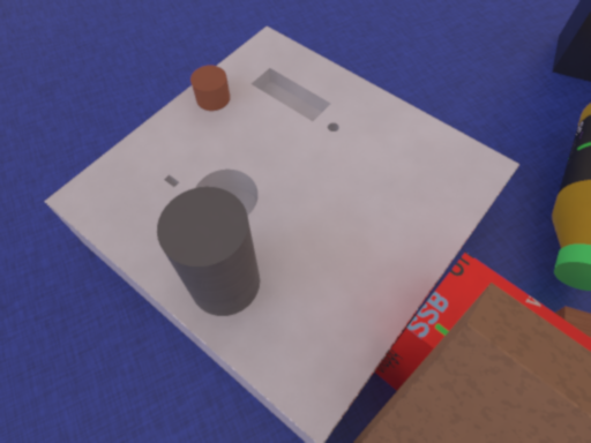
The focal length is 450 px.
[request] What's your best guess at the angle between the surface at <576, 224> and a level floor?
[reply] 57 deg.
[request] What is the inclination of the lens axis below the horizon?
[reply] 61 deg.
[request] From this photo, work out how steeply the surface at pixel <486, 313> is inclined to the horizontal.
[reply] 30 deg.
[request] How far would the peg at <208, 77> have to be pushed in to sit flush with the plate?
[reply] 1.7 centimeters.
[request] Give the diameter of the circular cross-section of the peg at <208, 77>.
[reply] 2.3 centimeters.
